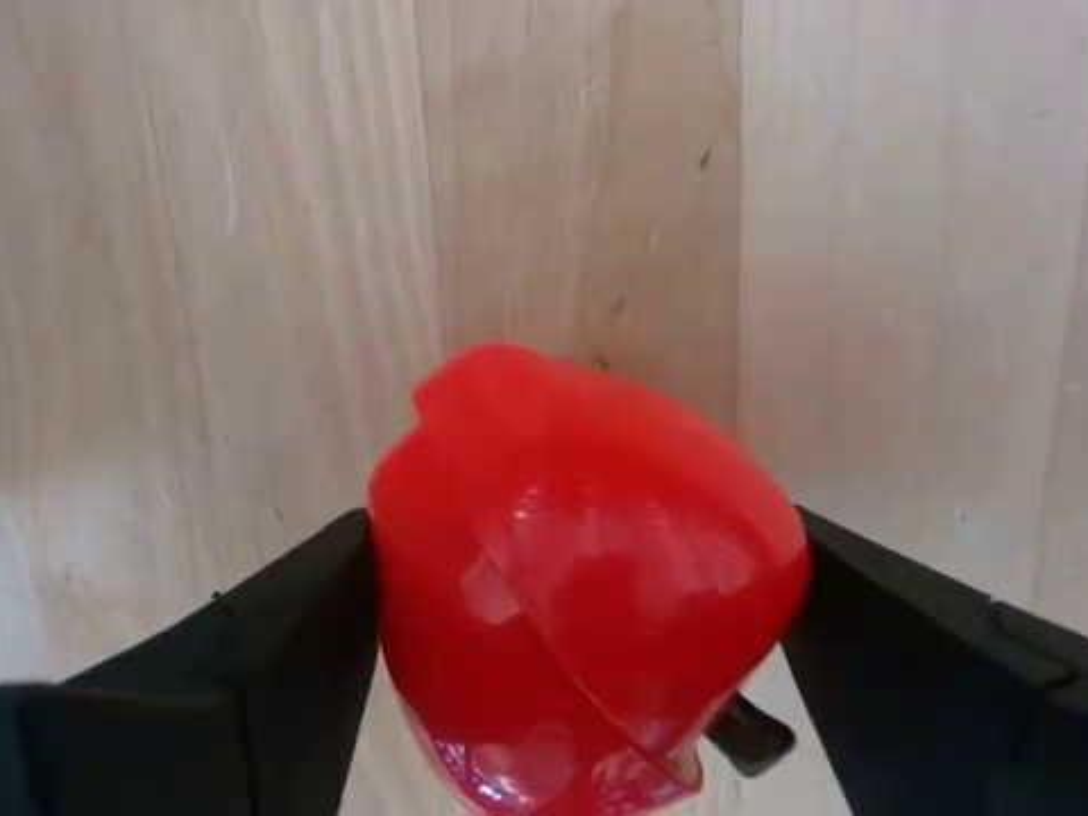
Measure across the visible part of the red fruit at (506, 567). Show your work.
Actual span ≈ 4.6 cm
Edge pixels: (371, 490), (733, 696)
Span in the image = √((733 - 371)² + (696 - 490)²) = 417 px
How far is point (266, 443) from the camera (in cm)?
13.2
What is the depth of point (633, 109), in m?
0.107
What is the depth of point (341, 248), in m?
0.119
